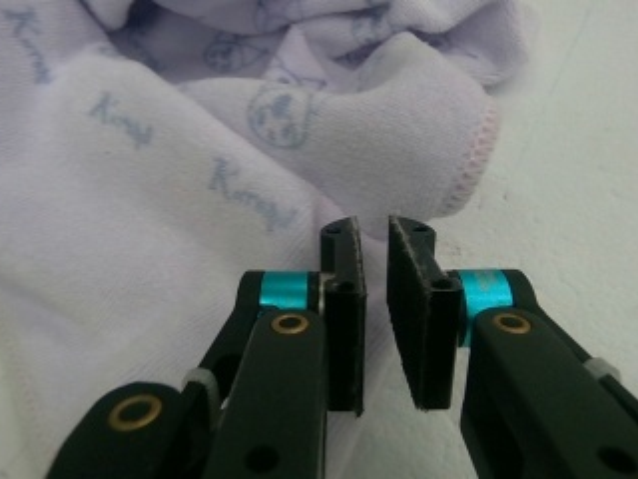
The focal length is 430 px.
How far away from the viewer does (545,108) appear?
0.173 m

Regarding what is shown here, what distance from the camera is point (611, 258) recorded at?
0.134m

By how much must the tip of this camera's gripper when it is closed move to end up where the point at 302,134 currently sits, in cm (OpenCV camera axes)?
(-1.6, -3.7, 1.7)

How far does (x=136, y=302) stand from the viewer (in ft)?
0.383

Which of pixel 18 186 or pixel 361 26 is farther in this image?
pixel 361 26

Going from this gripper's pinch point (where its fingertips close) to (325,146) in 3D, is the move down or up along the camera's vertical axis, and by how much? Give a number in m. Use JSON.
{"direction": "up", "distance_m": 0.033}

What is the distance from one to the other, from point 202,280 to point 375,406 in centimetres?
5.9

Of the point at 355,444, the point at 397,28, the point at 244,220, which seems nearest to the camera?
the point at 355,444

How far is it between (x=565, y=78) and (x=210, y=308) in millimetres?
174

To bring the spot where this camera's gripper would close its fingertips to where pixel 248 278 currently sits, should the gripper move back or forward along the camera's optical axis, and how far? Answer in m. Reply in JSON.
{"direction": "back", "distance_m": 0.025}

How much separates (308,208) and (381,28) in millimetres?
78

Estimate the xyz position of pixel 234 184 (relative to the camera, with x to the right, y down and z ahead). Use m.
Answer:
(-0.025, -0.016, 0.129)

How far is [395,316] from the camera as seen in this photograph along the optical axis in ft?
0.311

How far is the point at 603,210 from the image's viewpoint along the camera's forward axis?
0.144 meters

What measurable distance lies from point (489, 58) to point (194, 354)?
160 millimetres

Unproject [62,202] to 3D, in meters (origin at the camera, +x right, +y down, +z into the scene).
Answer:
(-0.078, -0.011, 0.133)

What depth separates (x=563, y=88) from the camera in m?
0.179

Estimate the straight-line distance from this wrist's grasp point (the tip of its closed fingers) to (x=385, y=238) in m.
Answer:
0.023

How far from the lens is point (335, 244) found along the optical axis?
0.094m

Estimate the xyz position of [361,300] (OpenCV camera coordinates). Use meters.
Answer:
(0.008, 0.011, 0.078)

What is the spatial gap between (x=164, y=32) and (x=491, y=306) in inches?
6.79

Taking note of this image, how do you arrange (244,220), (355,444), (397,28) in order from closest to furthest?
(355,444) < (244,220) < (397,28)

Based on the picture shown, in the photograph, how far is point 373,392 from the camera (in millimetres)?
113

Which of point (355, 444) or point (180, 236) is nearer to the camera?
point (355, 444)

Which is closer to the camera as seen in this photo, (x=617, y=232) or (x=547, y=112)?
(x=617, y=232)

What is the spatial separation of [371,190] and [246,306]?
6.1 cm

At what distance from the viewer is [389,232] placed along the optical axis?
0.105 meters
